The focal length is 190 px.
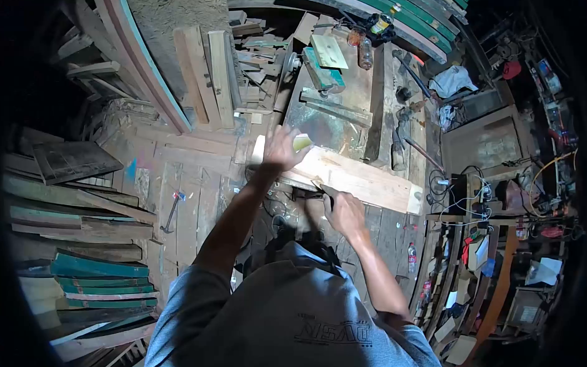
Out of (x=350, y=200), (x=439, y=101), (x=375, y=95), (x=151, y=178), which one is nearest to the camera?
(x=350, y=200)

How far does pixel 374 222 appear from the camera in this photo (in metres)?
1.456

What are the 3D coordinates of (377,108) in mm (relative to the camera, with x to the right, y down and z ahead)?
(302, -271, 610)

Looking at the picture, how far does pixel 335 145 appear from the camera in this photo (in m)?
0.622

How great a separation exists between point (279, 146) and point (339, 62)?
40.8cm

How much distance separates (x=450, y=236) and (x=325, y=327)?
75.79 inches

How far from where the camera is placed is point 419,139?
69.4cm

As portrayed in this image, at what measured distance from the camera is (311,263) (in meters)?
0.505

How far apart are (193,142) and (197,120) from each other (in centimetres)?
16.8

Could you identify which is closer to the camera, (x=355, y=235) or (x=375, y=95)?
(x=355, y=235)

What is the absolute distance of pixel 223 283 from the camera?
255 mm

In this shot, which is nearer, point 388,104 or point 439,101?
point 388,104

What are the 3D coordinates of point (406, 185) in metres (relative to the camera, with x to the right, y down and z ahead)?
(0.399, 0.009, 0.598)

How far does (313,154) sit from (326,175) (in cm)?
7.1

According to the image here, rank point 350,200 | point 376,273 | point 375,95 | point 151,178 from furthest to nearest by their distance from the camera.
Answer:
point 151,178 → point 375,95 → point 350,200 → point 376,273

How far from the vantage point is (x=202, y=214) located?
1.307 meters

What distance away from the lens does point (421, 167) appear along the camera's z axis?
2.199ft

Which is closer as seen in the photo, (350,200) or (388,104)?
(350,200)

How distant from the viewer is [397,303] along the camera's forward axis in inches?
12.70

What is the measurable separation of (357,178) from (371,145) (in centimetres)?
12.9

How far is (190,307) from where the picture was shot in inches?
7.14

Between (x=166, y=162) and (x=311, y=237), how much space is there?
1.243m

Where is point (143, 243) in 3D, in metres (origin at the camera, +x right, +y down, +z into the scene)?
(-1.224, 0.487, 1.156)
